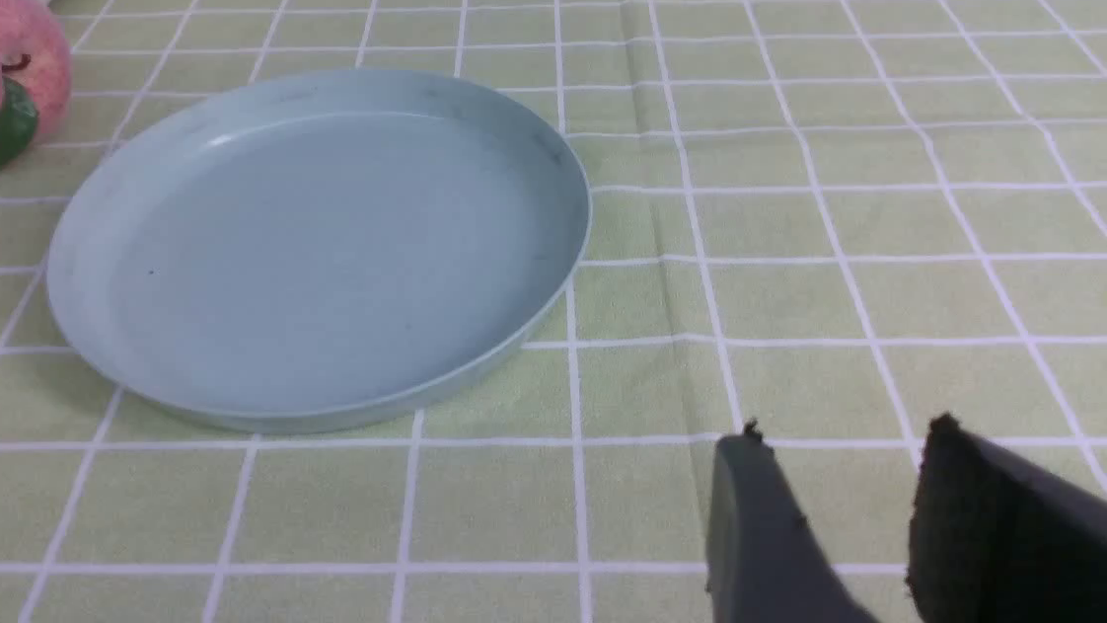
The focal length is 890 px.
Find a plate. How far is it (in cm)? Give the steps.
Position in the image: (320, 241)
Edges: (53, 313), (588, 189)
Span in the image = sqrt((588 - 53)**2 + (313 - 189)**2) = 549 px
Actual span ~ 18.7 cm
Depth = focal length * actual span / span in the image = 890 * 18.7 / 549 = 30.3 cm
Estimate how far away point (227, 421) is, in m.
0.266
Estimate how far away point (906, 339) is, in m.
0.289
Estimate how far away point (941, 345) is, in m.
0.286
